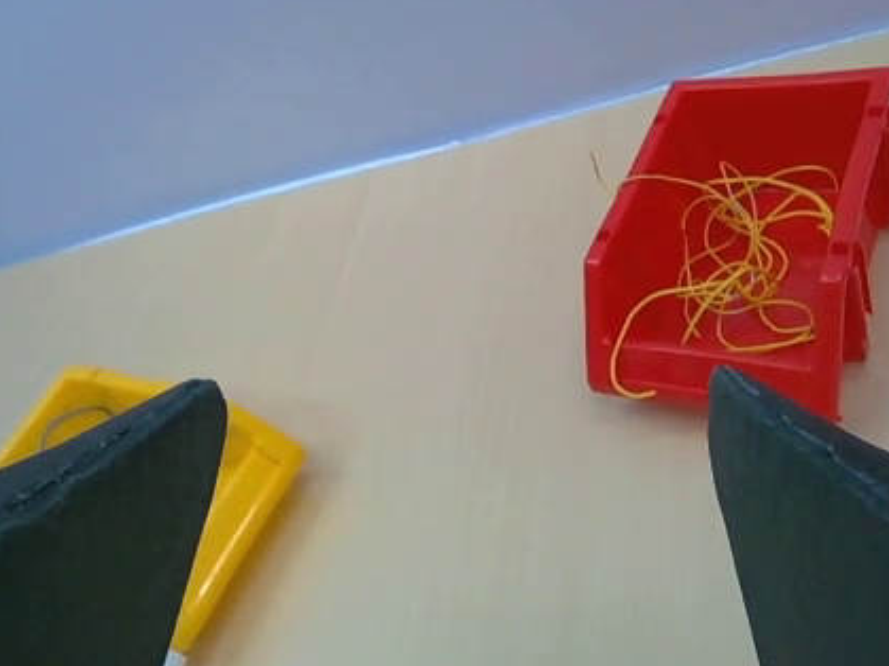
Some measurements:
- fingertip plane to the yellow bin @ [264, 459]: 0.143 m.
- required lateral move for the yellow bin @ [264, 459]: Left.
